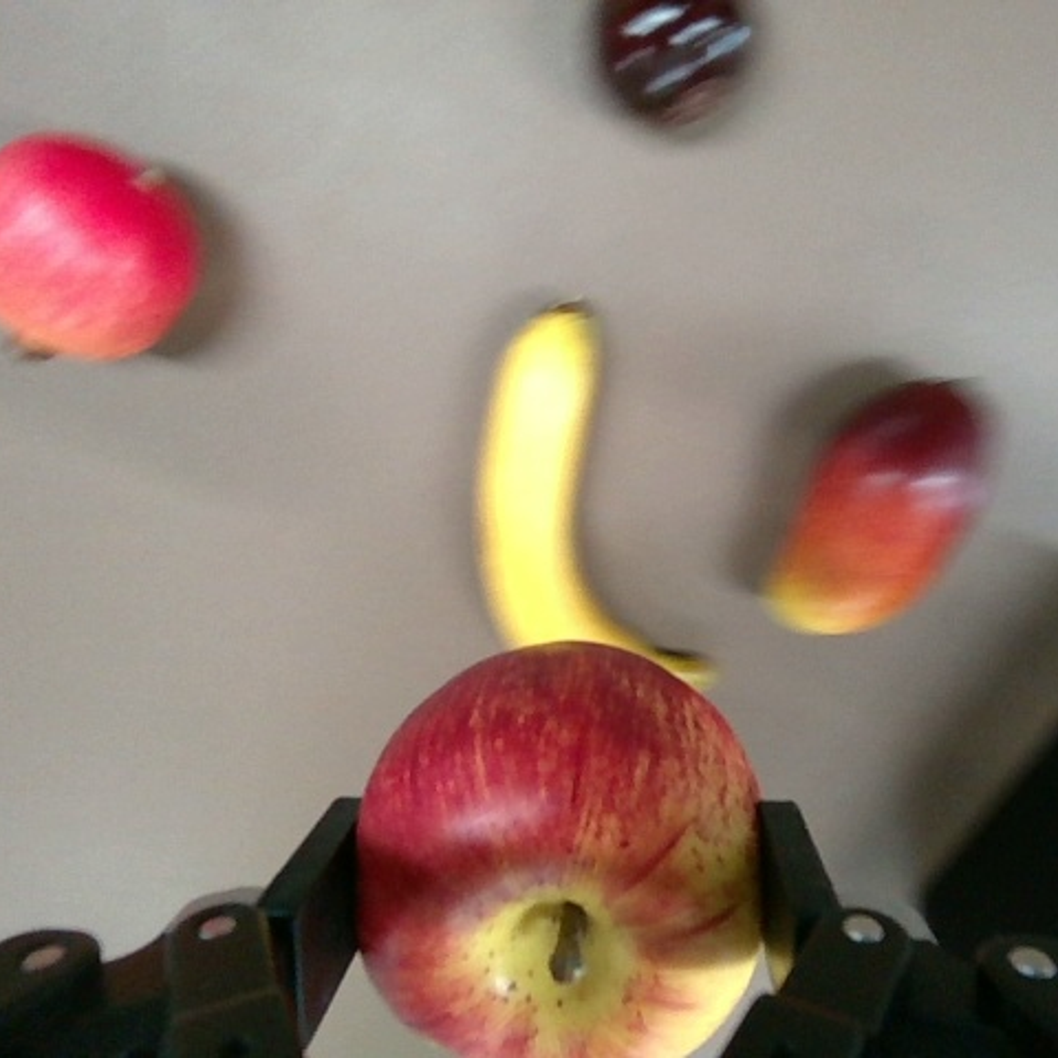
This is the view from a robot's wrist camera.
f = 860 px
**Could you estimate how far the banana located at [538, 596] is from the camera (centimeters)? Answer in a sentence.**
Measured from the camera, the banana located at [538, 596] is 36.9 centimeters away.

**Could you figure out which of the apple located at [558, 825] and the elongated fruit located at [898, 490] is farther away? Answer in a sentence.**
In terms of distance to the camera, between the apple located at [558, 825] and the elongated fruit located at [898, 490] the larger belongs to the elongated fruit.

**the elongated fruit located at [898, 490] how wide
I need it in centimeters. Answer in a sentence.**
A grasp on the elongated fruit located at [898, 490] requires a jaw opening of about 6.5 centimeters.

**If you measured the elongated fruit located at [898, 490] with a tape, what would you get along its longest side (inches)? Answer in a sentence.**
The estimated length of the elongated fruit located at [898, 490] is 4.7 inches.

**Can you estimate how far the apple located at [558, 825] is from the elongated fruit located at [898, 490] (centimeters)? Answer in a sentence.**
Measured point to point, the elongated fruit located at [898, 490] and the apple located at [558, 825] are 24.6 centimeters apart.

